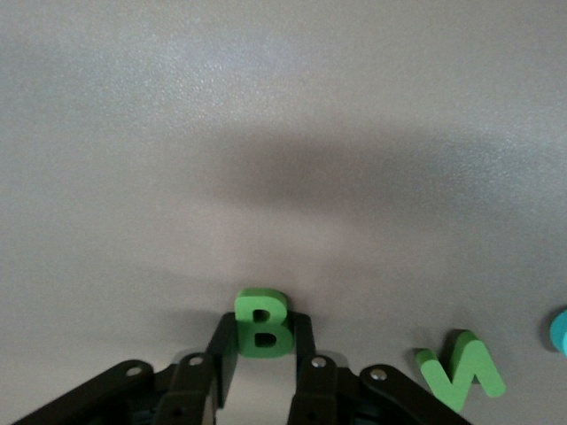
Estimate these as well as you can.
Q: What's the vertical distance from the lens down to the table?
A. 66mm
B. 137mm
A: B
